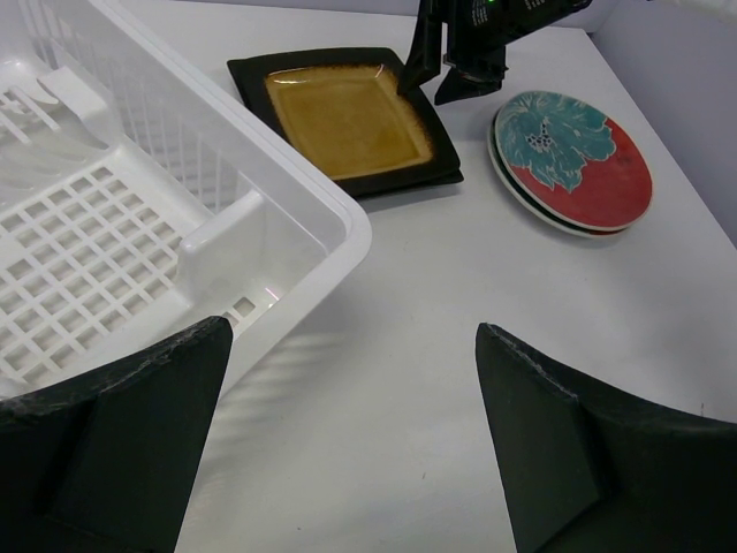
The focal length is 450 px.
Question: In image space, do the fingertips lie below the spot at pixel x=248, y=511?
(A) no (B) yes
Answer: A

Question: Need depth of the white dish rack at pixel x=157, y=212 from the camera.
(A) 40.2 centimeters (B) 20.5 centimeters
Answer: A

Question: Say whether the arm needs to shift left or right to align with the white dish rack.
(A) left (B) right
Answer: A

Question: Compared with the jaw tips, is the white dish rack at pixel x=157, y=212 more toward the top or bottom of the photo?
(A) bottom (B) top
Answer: B

